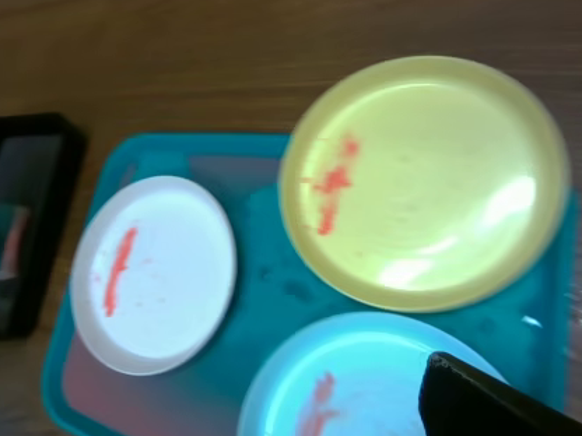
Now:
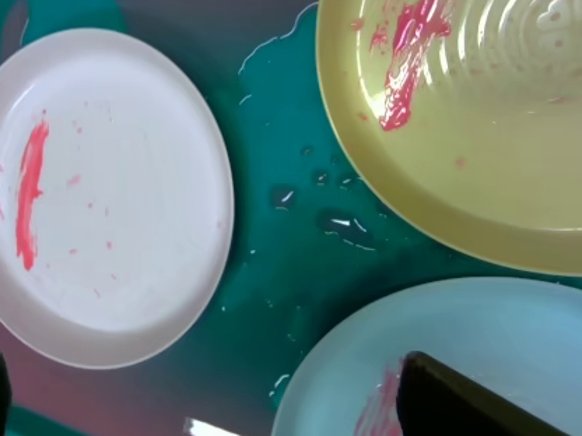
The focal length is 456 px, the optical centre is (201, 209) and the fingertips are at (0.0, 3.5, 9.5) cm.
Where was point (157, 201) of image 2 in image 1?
[193, 275]
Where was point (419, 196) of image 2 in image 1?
[336, 270]
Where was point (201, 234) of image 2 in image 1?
[215, 295]
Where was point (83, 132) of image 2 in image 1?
[157, 233]
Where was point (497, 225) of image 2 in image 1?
[376, 286]
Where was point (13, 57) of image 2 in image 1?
[124, 189]
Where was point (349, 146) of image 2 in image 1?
[298, 242]
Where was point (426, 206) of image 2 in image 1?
[340, 275]
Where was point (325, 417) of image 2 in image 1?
[277, 410]
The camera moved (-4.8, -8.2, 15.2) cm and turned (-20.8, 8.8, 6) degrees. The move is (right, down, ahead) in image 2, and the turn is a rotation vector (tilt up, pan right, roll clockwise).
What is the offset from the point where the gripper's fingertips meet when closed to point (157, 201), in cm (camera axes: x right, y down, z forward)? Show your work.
In image 1: (193, 275)
Lens distortion: small
Without the rotation = (193, 275) rotated by (20.8, -8.8, -6) degrees = (119, 111)
Shift in y = 111 - 201 = -90 px
Pixels from centre = 111 - 209 = -98 px
Depth = (focal length * move down - pixels from centre * move ahead) / shift = (456 * (-8.2) - (-98) * 15.2) / (-90) = (-3739.2 - (-1489.6)) / (-90) = -2249.6 / (-90) = 25.0 cm
Right of the camera = (x - centre x) * depth / focal length = (157 - 201) * 25.0 / 456 = -2.4 cm
Down from the camera = (y - centre y) * depth / focal length = (201 - 209) * 25.0 / 456 = -0.4 cm
From the fingertips = (right, down, depth) - fingertips = (-2.4, -0.4, 25.0) - (0.0, 3.5, 9.5) = (-2.4, -3.9, 15.5) cm
Between the fingers? no
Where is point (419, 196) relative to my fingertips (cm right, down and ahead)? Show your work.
In image 1: (336, 270)
Lens distortion: small
Without the rotation = (336, 270) rotated by (20.8, -8.8, -6) degrees = (261, 92)
Shift in x = 261 - 419 = -158 px
Pixels from centre = 261 - 201 = 60 px
Depth = (focal length * move right - pixels from centre * move ahead) / shift = (456 * (-4.8) - 60 * 15.2) / (-158) = (-2188.8 - 912) / (-158) = -3100.8 / (-158) = 19.6 cm
Right of the camera = (x - centre x) * depth / focal length = (419 - 201) * 19.6 / 456 = 9.4 cm
Down from the camera = (y - centre y) * depth / focal length = (196 - 209) * 19.6 / 456 = -0.6 cm
From the fingertips = (right, down, depth) - fingertips = (9.4, -0.6, 19.6) - (0.0, 3.5, 9.5) = (9.4, -4.1, 10.1) cm
Between the fingers? no
